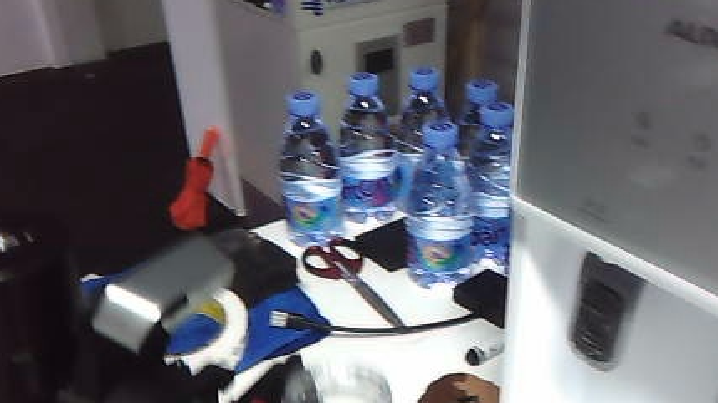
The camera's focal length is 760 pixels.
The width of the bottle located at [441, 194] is six centimetres.
